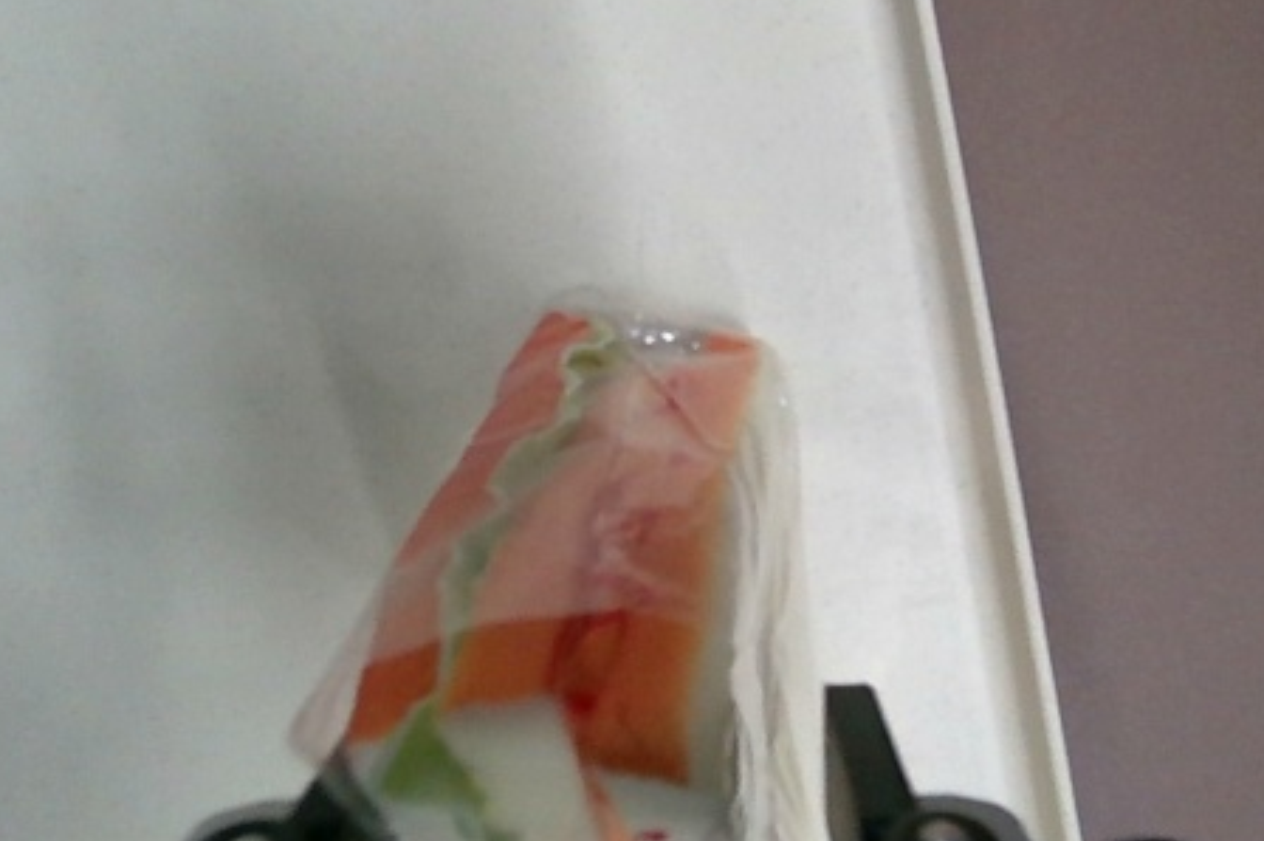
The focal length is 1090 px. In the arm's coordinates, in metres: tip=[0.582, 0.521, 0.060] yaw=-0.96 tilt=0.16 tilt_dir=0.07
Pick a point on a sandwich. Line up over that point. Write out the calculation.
Sandwich: at (605, 548)
Going straight down, the gripper lands at: (632, 725)
Error right in the image ≈ -0.004 m
Error up in the image ≈ 0.029 m
Image right, in the arm's axes = (cos(yaw), sin(yaw)) = (cos(-0.96), sin(-0.96)) = (0.574, -0.819)
Image up, in the arm's axes = (-sin(yaw), cos(yaw)) = (0.819, 0.574)
Move = error right · image right + error up · image up = -0.004 · (0.574, -0.819) + 0.029 · (0.819, 0.574) = (0.021, 0.020) m
New position = tip + move = (0.582, 0.521) + (0.021, 0.020) = (0.603, 0.541) m
Distance to move = √(0.021² + 0.020²) = 0.029 m
Lined up to begin with (within 0.02 m)? 0.029 ≥ 0.02, so no
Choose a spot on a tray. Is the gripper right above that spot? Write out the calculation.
Tray: at (207, 94)
Going straight down, the gripper lands at: (632, 725)
Error right in the image ≈ -0.081 m
Error up in the image ≈ 0.107 m
Image right, in the arm's axes = (cos(yaw), sin(yaw)) = (cos(-0.96), sin(-0.96)) = (0.574, -0.819)
Image up, in the arm's axes = (-sin(yaw), cos(yaw)) = (0.819, 0.574)
Move = error right · image right + error up · image up = -0.081 · (0.574, -0.819) + 0.107 · (0.819, 0.574) = (0.041, 0.128) m
New position = tip + move = (0.582, 0.521) + (0.041, 0.128) = (0.623, 0.649) m
Distance to move = √(0.041² + 0.128²) = 0.134 m
Lined up (within 0.02 m)? 0.134 ≥ 0.02, so no
